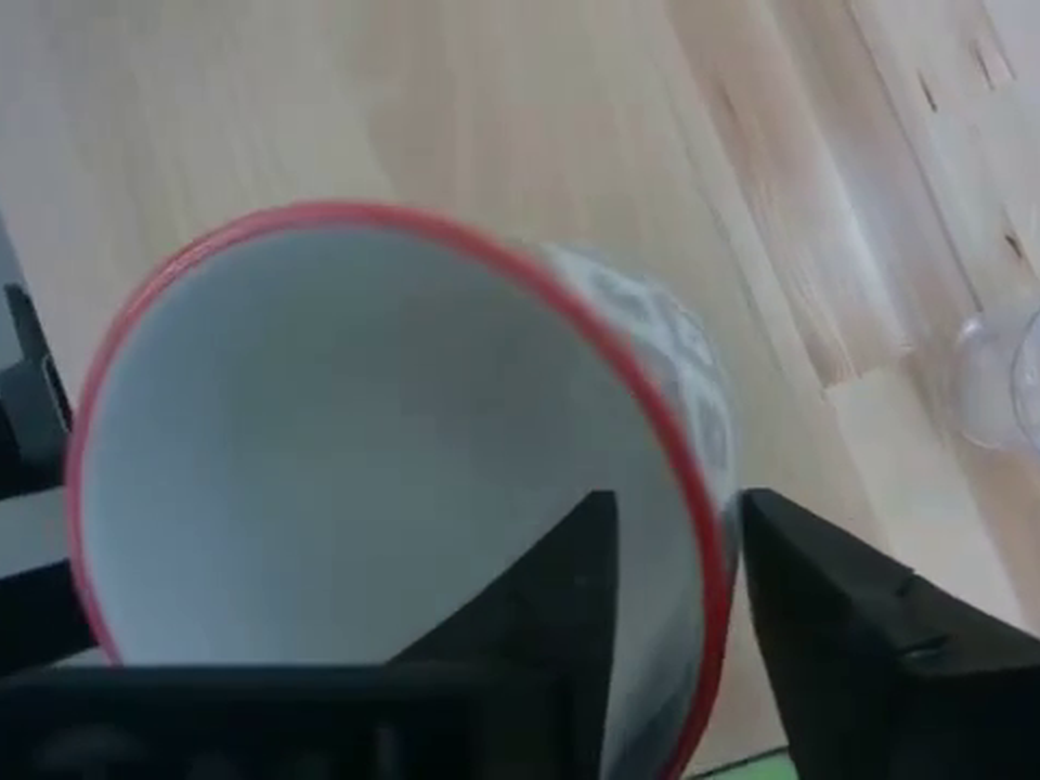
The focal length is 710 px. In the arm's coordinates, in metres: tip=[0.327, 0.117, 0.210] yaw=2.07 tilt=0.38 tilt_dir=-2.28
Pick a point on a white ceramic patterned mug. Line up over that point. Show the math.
White ceramic patterned mug: at (384, 469)
Going straight down, the gripper lands at: (700, 431)
Gap right in the image ≈ -0.054 m
Gap up in the image ≈ 0.005 m (as if seen from straight overhead; perspective puts the point's pixel below the landing spot)
Image right, in the arm's axes = (cos(yaw), sin(yaw)) = (cos(2.07), sin(2.07)) = (-0.479, 0.878)
Image up, in the arm's axes = (-sin(yaw), cos(yaw)) = (-0.878, -0.479)
Move = gap right * image right + gap up * image up = -0.054 * (-0.479, 0.878) + 0.005 * (-0.878, -0.479) = (0.021, -0.050) m
Goal = tip + move = (0.327, 0.117) + (0.021, -0.050) = (0.348, 0.067) m
Length of the move = sqrt(0.021^2 + (-0.050)^2) = 0.054 m
Lined up before moving (within 0.02 m)? 0.054 >= 0.02, so no
